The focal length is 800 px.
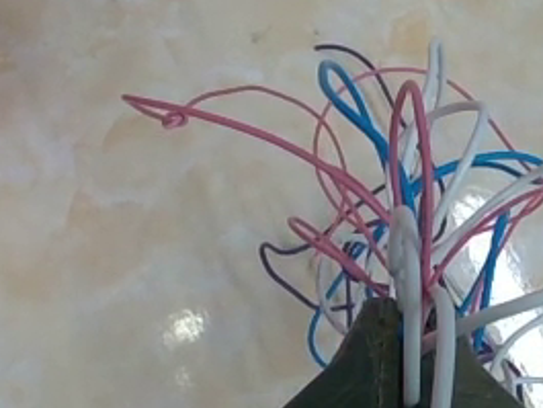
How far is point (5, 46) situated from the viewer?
309 mm

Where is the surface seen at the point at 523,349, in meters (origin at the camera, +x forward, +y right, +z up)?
(0.299, 0.098, -0.057)

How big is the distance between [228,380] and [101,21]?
0.140 meters

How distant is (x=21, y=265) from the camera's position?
0.967 feet

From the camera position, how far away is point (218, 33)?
0.315m

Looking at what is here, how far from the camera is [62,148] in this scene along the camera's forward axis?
0.303 meters

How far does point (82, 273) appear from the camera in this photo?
0.296 metres

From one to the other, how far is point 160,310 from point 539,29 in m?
0.189

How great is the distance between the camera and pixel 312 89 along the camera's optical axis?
313mm

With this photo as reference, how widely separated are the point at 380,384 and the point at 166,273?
20.4 cm

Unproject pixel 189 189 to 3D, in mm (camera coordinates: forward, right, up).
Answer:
(303, -29, 5)

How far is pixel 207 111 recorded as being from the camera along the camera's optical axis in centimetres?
30.8

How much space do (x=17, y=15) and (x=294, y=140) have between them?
0.110 m

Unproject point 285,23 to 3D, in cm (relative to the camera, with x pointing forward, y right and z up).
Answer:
(31.7, 0.7, 7.0)

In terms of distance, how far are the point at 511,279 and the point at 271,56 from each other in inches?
5.02

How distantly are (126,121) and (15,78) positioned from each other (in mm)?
41

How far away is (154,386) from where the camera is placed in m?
0.290

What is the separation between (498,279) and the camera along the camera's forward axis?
11.93 inches
